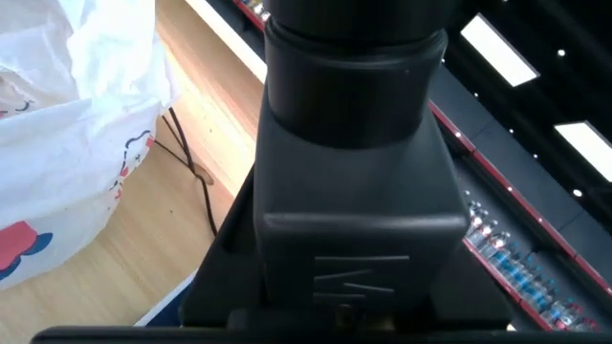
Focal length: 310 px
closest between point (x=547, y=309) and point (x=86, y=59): Point (x=86, y=59).
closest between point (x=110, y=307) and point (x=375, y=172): Point (x=375, y=172).
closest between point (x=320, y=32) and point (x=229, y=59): Point (x=320, y=32).
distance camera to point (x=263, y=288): 7.3 centimeters.
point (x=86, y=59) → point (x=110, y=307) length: 16.6 centimeters.
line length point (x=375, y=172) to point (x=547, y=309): 217.6 centimeters.
